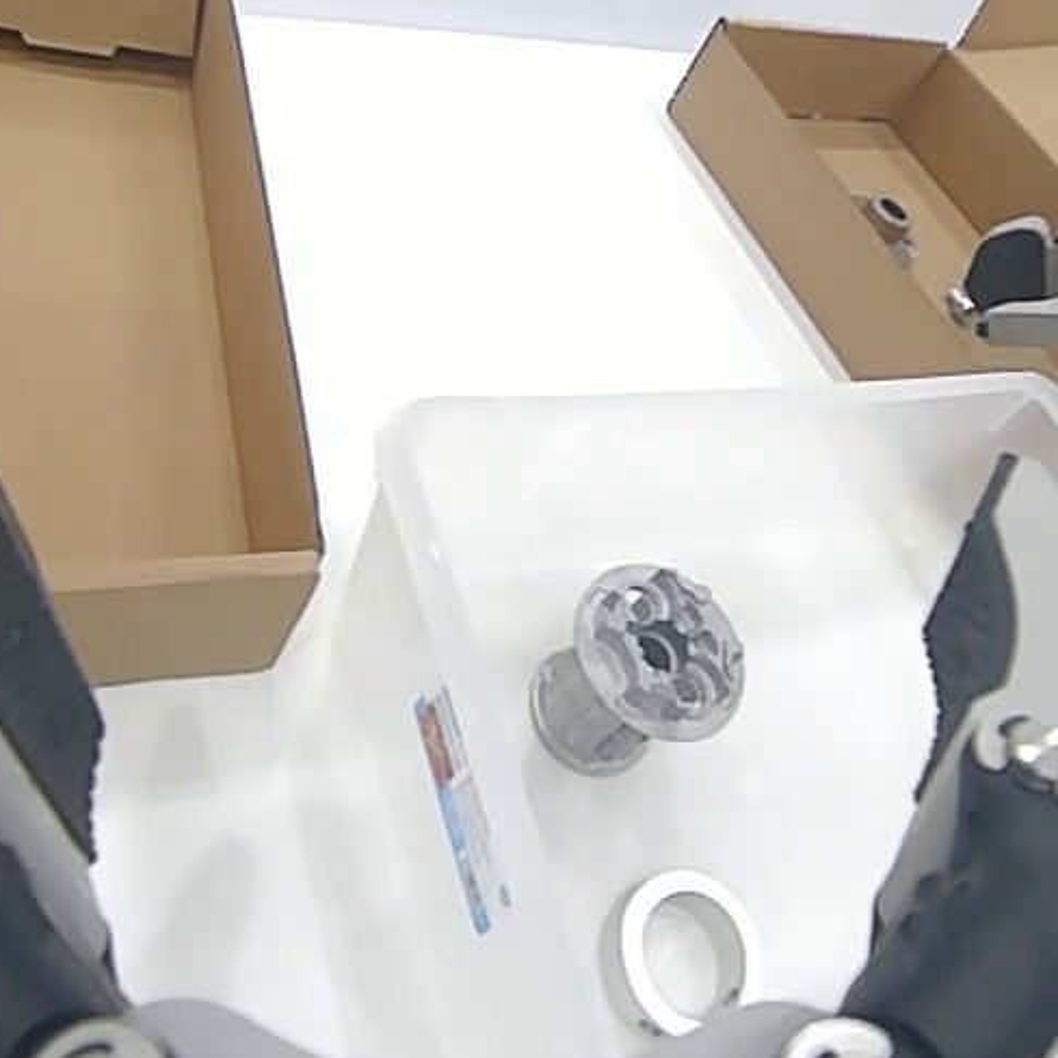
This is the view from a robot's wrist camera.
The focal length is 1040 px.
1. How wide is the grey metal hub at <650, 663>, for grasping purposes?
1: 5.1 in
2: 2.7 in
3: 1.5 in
2
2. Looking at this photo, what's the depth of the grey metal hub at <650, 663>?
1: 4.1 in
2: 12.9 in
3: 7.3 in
2
